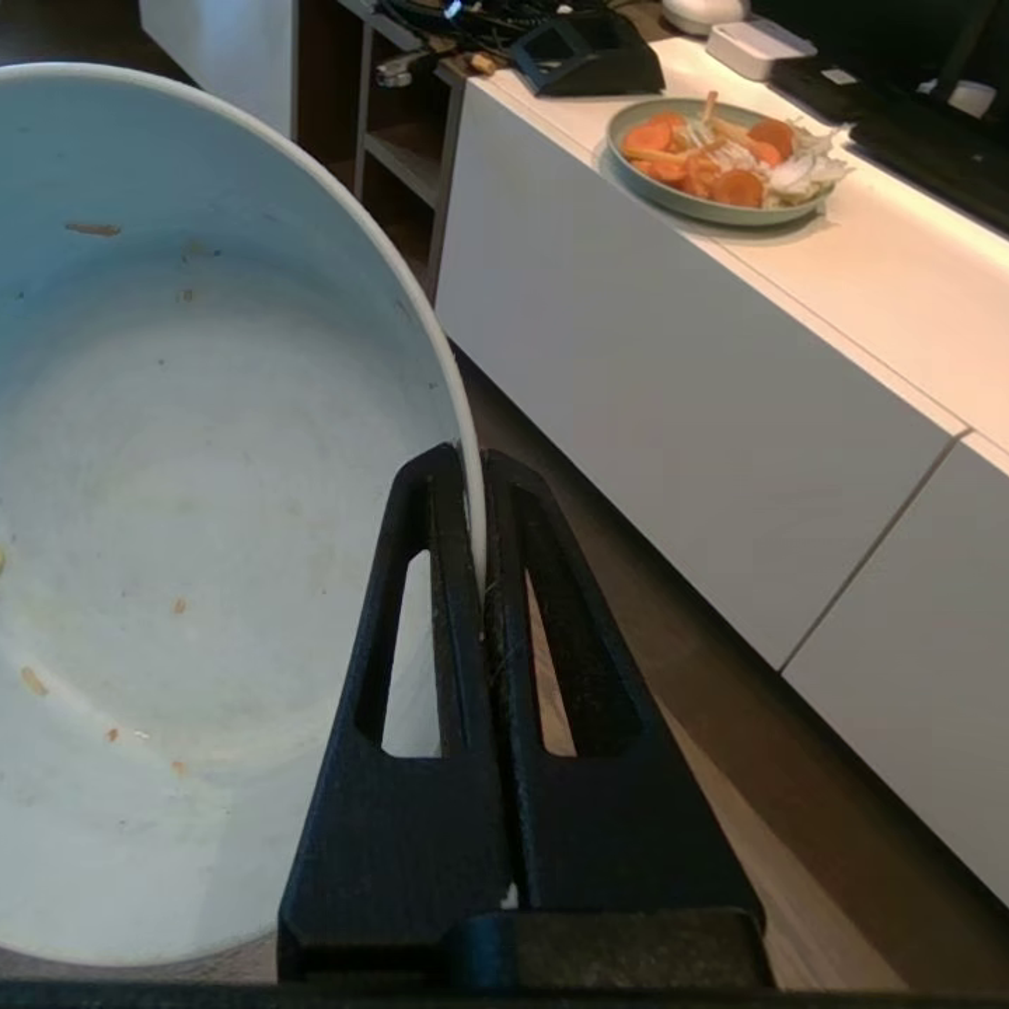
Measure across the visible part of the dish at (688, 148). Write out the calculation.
True span ~ 20.0 cm
Opposite edges: (611, 120), (826, 198)
Span in the image = sqrt((826 - 611)**2 + (198 - 120)**2) = 229 px
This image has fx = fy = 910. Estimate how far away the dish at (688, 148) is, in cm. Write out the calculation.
Distance from the camera = focal length * true span / span in the image = 910 * 20.0 / 229 = 79.5 cm
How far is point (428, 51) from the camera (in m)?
0.920
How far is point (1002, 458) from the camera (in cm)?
59.4
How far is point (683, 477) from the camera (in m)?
0.842
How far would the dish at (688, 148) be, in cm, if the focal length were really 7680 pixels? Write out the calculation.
Distance from the camera = focal length * true span / span in the image = 7680 * 20.0 / 229 = 670.7 cm
